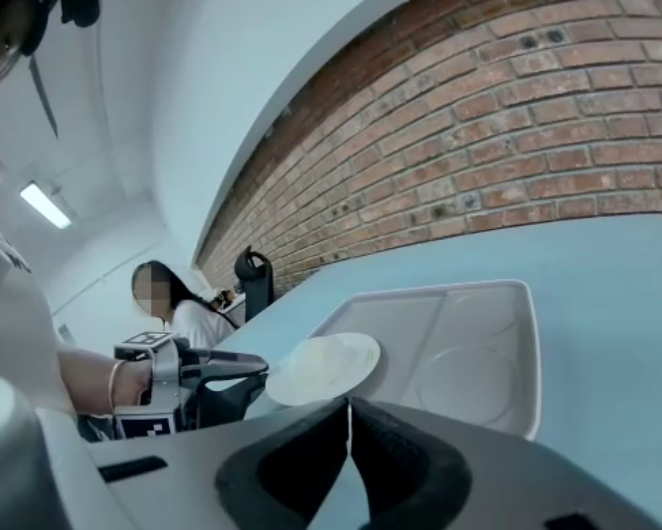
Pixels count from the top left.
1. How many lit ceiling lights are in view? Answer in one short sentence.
There is one lit ceiling light in view.
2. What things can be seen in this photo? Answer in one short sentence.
There is a blue table with a pale tray and a white plate, black gripper jaws, another hand-held gripper, a seated person, a black chair, a brick wall and a ceiling light.
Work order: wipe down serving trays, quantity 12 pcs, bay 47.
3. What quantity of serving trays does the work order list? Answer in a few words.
12 pcs
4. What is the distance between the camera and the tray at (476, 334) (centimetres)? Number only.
18
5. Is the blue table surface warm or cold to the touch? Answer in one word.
Unknown
